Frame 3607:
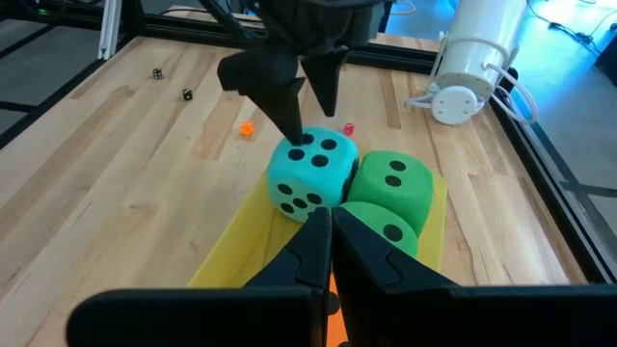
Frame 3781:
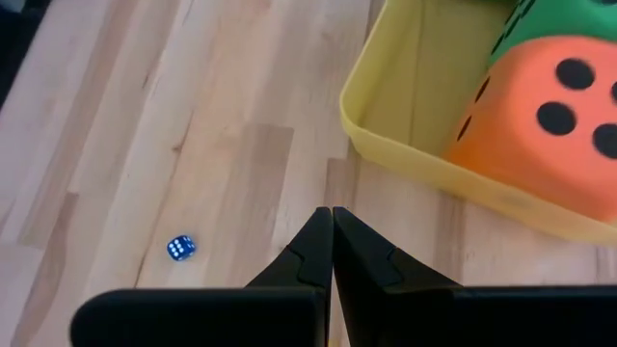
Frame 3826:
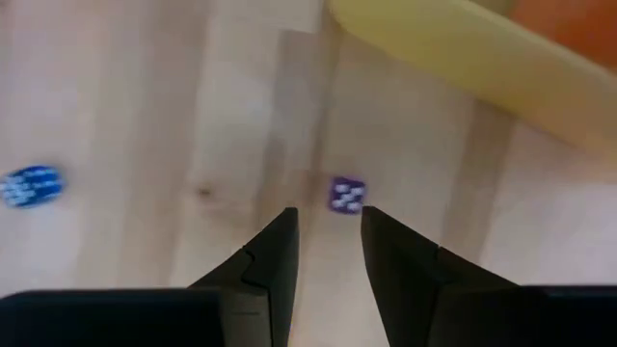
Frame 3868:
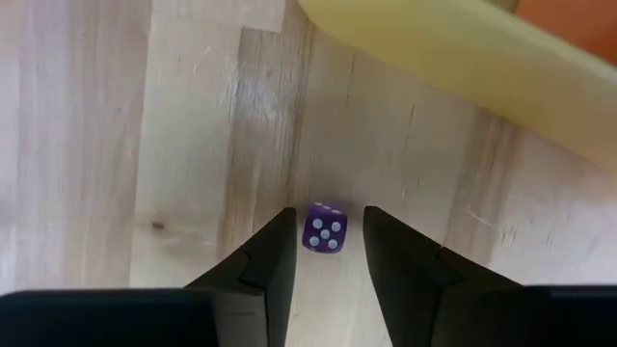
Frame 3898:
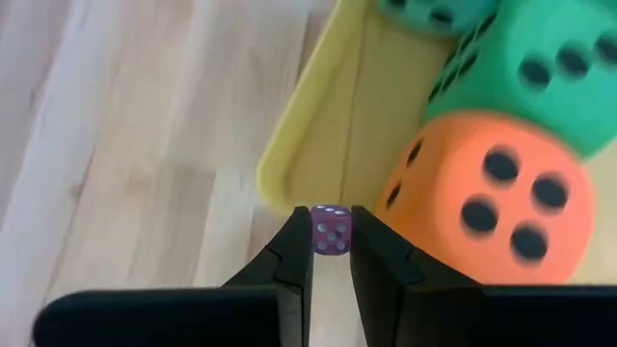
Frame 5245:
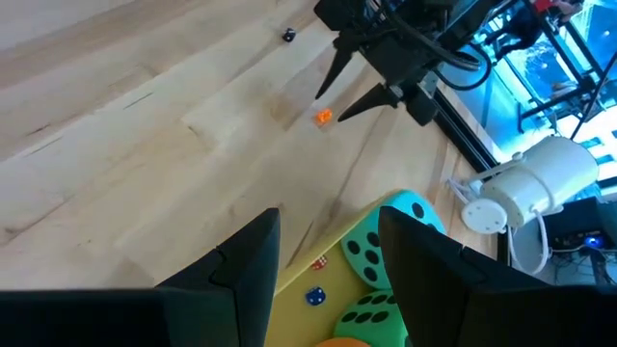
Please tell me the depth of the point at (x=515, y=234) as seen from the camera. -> I'd estimate 0.63 m.
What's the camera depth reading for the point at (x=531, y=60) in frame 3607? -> That's 3.00 m.
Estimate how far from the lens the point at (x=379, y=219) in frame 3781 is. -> Around 0.22 m.
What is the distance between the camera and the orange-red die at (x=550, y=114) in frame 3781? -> I'd estimate 0.15 m.
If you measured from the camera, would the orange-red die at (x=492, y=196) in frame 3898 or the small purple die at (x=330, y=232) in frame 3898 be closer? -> The small purple die is closer to the camera.
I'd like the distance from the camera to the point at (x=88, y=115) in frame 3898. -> Around 0.22 m.
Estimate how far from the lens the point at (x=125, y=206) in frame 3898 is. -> I'd estimate 0.21 m.
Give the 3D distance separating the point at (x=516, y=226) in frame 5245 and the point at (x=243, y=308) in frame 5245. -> Around 0.59 m.
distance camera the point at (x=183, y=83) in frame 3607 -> Roughly 0.55 m from the viewpoint.
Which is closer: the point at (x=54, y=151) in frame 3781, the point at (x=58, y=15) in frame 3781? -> That would be the point at (x=54, y=151) in frame 3781.
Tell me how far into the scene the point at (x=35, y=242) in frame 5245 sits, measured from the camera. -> The depth is 0.21 m.
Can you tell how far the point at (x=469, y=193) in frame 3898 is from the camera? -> Looks like 0.14 m.
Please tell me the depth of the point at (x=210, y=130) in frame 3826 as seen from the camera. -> The camera is 0.13 m from the point at (x=210, y=130) in frame 3826.
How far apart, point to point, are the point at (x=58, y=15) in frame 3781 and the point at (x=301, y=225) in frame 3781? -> Roughly 0.32 m.
